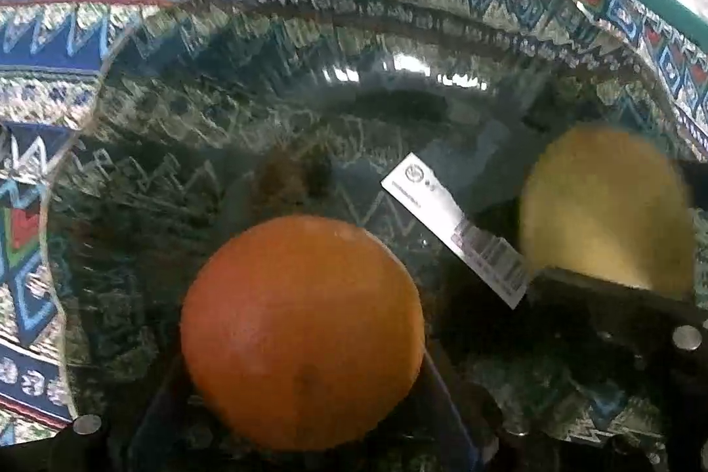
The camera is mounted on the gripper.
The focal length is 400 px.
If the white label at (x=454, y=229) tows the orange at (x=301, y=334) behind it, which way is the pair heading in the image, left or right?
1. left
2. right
2.
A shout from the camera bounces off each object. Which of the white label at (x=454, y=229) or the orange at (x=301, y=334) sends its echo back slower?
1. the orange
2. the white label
2.
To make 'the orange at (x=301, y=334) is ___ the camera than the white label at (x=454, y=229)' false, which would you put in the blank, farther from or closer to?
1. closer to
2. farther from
2.
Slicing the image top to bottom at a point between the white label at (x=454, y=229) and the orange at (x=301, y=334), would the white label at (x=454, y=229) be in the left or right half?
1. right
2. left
1.
